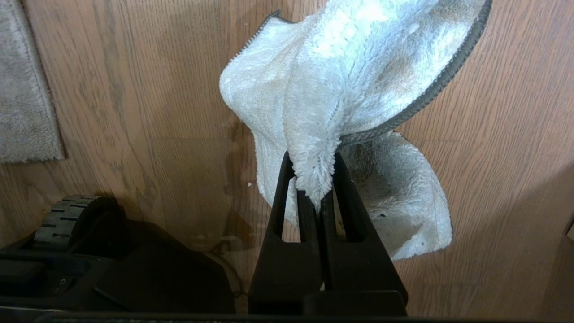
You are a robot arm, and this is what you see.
The range from the camera to the surface at (x=491, y=127) is 18.0 inches.
distance from the surface at (x=212, y=130) to the surface at (x=491, y=127) is roughly 17.4 inches
Measured from the camera, the surface at (x=512, y=163) is 18.6 inches away.
